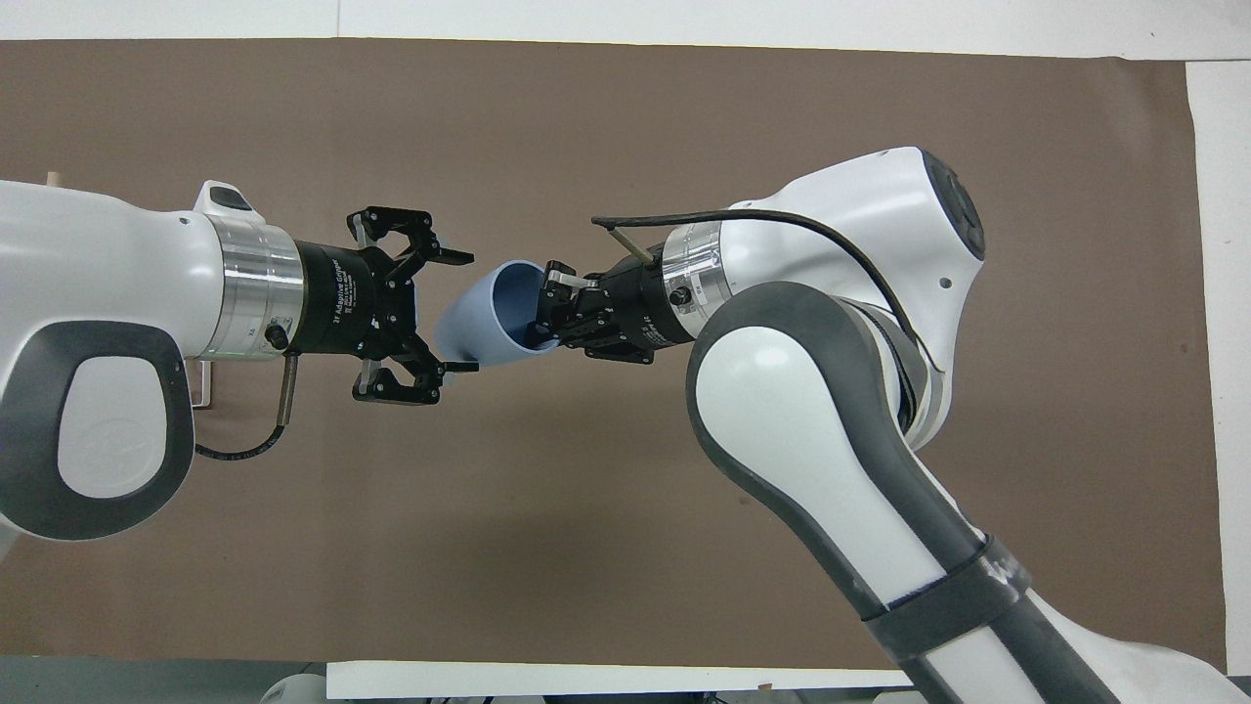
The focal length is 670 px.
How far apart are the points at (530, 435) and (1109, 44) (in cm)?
92.8
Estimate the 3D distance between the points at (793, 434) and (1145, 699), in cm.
16.5
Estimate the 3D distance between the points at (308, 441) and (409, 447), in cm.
12.6
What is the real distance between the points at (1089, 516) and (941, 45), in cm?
63.9
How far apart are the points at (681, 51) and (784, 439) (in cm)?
73.4
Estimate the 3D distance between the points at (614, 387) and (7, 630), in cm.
79.8
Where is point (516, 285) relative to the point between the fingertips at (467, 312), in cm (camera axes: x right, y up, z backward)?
4.0, 2.5, -1.2
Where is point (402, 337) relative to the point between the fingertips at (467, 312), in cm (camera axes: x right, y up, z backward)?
-3.1, -2.3, 7.5
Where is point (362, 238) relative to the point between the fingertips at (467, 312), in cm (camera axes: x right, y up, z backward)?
-5.9, 5.0, 7.8
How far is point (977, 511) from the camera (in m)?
0.840
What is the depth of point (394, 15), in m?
0.893
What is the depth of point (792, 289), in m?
0.312
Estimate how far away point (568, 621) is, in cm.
82.0
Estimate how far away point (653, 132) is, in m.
0.882
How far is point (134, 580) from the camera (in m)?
0.814
